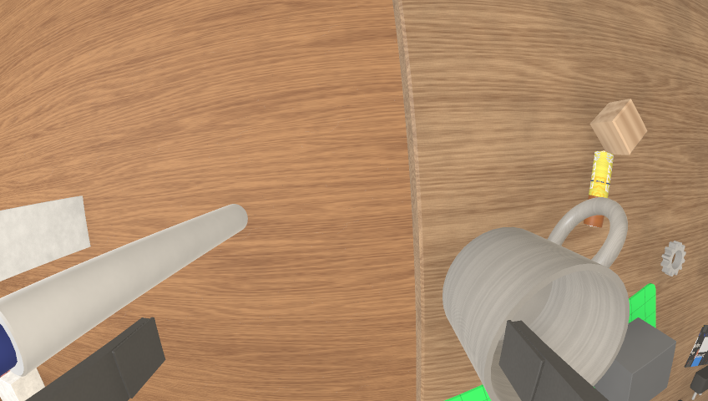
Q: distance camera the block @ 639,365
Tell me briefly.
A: Maybe 155 mm.
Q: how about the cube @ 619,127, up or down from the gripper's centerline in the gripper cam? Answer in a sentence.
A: Head up to aim at the cube @ 619,127.
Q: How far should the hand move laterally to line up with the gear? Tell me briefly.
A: About 292 mm to the right, I think.
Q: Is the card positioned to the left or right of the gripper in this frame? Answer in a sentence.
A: I'd say right.
